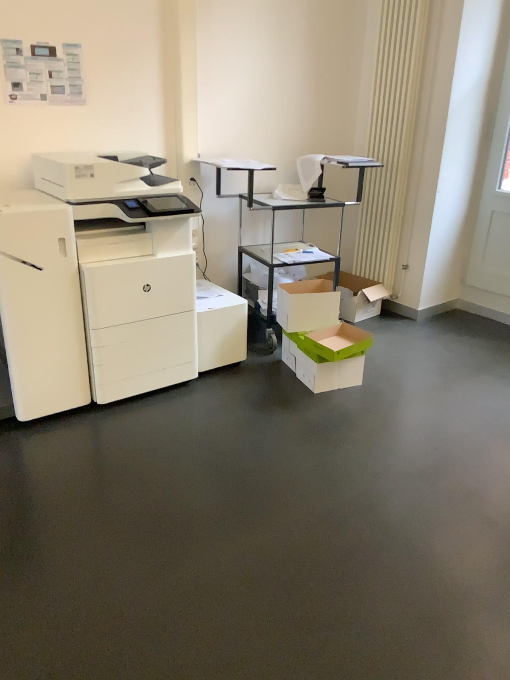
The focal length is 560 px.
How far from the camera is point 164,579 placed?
1847 millimetres

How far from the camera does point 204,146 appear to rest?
3578 millimetres

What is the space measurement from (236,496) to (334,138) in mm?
2959

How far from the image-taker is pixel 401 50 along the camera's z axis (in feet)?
12.0

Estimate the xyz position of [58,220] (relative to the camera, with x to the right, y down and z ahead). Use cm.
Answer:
(-85, -49, 244)

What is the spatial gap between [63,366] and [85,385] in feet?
0.51

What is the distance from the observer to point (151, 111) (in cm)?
329

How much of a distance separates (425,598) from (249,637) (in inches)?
22.9

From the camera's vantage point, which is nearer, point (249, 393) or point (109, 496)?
point (109, 496)

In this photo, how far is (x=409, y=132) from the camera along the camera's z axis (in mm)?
3795

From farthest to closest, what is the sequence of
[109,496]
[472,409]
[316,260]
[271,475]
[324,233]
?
[324,233] > [316,260] > [472,409] > [271,475] > [109,496]

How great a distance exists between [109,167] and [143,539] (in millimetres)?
1745

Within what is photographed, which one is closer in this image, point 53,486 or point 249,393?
point 53,486

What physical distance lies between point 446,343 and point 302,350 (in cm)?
122

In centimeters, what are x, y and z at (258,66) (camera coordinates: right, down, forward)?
(2, -171, 362)

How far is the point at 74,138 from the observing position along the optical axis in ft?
10.1

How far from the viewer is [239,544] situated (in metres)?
2.00

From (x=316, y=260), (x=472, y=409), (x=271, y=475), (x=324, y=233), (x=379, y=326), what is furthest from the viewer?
(x=324, y=233)

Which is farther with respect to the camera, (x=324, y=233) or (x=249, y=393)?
(x=324, y=233)

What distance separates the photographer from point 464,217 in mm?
4199

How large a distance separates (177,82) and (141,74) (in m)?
0.22

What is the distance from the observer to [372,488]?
231 centimetres

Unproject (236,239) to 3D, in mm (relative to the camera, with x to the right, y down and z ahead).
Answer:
(-121, -645, 3881)
